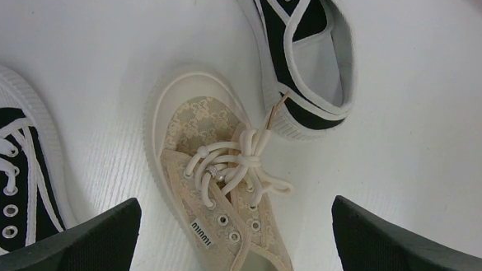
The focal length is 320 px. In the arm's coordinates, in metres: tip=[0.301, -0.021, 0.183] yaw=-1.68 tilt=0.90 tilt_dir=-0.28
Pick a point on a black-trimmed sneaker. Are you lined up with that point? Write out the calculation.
Black-trimmed sneaker: pixel (19, 207)
Where the gripper would land if lowered vertically: (207, 187)
Gap right in the image ≈ -0.138 m
Gap up in the image ≈ -0.012 m
Image right, in the arm's axes = (cos(yaw), sin(yaw)) = (cos(-1.68), sin(-1.68)) = (-0.109, -0.994)
Image up, in the arm's axes = (-sin(yaw), cos(yaw)) = (0.994, -0.109)
Move = gap right × image right + gap up × image up = -0.138 × (-0.109, -0.994) + (-0.012) × (0.994, -0.109) = (0.003, 0.138) m
New position = tip + move = (0.301, -0.021) + (0.003, 0.138) = (0.304, 0.117) m
Length of the move = √(0.003² + 0.138²) = 0.138 m
Lined up (within 0.02 m)? 0.138 ≥ 0.02, so no
